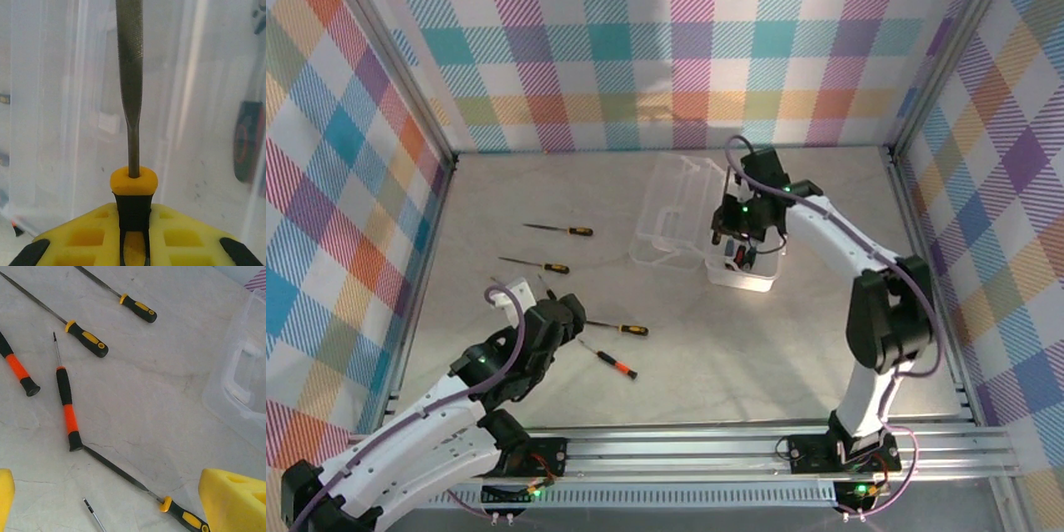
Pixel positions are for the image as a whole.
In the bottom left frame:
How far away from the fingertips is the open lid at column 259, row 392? 15.1 inches
